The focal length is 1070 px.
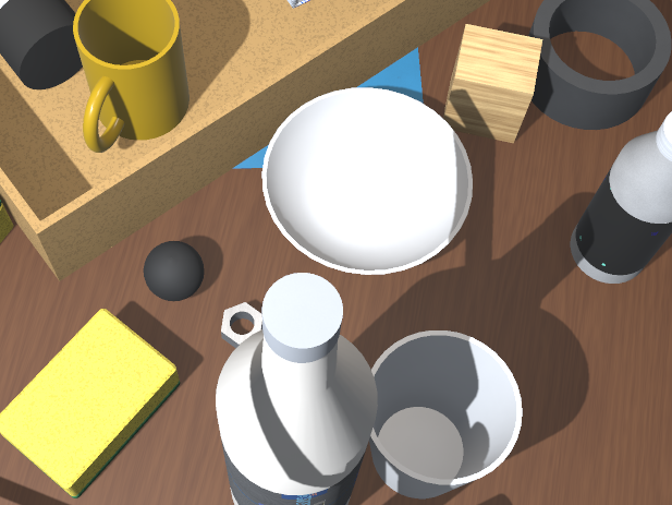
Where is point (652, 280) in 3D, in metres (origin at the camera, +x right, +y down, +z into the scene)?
(0.217, 0.019, 0.738)

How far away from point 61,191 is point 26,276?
6.6 cm

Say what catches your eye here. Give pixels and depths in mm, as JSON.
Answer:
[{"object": "mug", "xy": [130, 39], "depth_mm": 757}, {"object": "cup", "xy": [441, 412], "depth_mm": 686}, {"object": "bottle", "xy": [295, 411], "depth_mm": 450}]

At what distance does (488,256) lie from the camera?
739mm

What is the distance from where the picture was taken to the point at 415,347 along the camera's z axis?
61.1 centimetres

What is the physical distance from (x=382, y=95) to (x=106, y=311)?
0.25 m

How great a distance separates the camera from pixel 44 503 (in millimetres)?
654

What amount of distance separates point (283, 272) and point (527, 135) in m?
0.21

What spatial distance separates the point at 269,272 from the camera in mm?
725

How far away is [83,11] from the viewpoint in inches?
27.40

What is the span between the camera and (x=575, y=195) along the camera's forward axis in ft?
2.50

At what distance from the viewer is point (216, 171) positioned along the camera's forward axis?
0.74 m

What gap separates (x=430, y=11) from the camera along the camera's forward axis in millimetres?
772

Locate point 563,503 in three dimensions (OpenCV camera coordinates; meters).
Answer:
(0.143, 0.157, 0.672)

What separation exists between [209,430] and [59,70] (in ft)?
0.93
